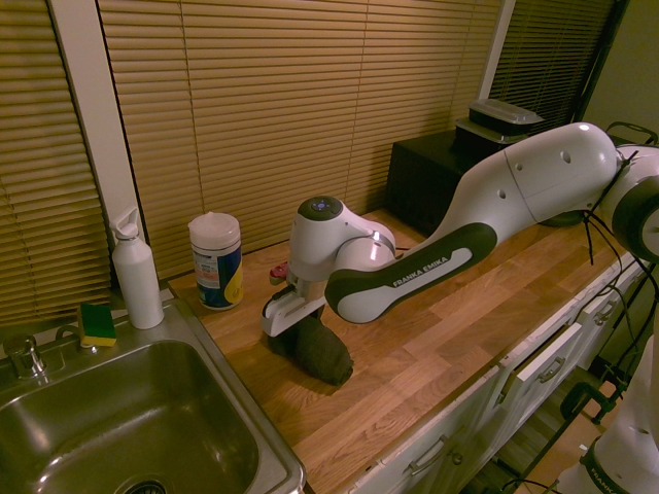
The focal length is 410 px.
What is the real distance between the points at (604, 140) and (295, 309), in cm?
52.9
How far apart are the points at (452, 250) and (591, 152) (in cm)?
19.3
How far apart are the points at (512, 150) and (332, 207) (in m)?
0.265
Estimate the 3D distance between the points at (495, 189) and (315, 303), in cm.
40.2
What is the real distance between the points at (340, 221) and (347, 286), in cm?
10.7
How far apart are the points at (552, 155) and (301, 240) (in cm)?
36.4
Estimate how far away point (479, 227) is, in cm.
52.3
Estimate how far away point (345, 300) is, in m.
0.592
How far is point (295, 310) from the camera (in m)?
0.755
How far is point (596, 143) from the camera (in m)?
0.477
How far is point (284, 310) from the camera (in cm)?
72.2
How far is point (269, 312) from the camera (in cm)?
71.9
